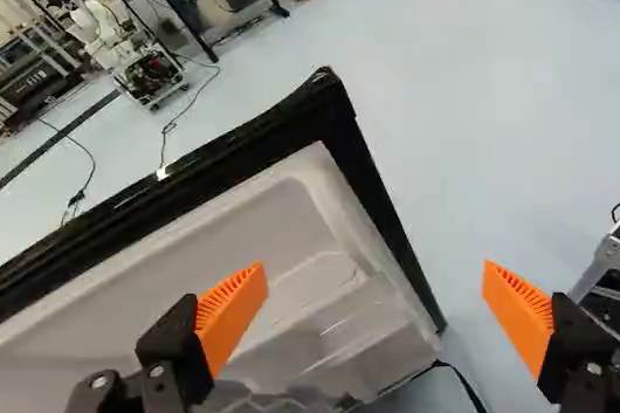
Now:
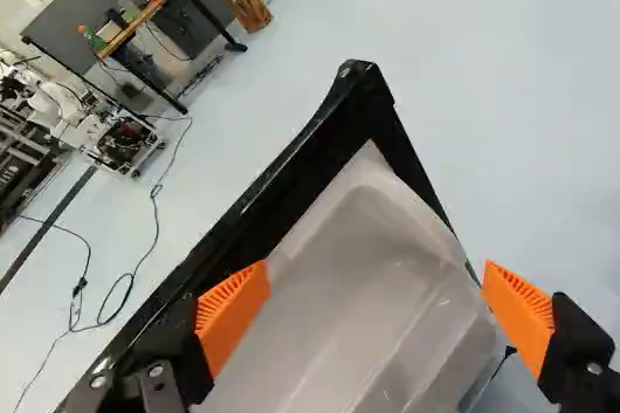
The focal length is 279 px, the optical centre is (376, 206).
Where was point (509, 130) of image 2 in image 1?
[500, 152]
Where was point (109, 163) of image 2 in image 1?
[132, 90]
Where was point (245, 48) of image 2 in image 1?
[287, 14]
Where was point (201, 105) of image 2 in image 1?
[232, 59]
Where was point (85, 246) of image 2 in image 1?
[91, 162]
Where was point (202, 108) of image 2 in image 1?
[233, 61]
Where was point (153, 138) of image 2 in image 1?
[179, 78]
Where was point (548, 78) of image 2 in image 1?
[551, 114]
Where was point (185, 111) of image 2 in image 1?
[216, 60]
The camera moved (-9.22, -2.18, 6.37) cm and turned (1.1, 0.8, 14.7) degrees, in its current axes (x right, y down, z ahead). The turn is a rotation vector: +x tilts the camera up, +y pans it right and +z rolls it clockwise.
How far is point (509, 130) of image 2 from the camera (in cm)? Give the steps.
Match in image 1: (500, 152)
Lens distortion: small
With the camera's turn undone = (500, 152) rotated by (-1.1, -0.8, -14.7) degrees = (478, 129)
Parallax in x = 478 - 509 = -31 px
Pixels from centre = 478 - 376 = 102 px
Depth = (focal length × move right - pixels from centre × move ahead) / parallax = (279 × (-9.22) - 102 × 6.37) / (-31) = (-2572.38 - 649.74) / (-31) = -3222.12 / (-31) = 103.9 cm
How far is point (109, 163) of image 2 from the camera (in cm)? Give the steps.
Match in image 1: (132, 90)
Lens distortion: too large to triangulate
Estimated depth ≈ 230.9 cm
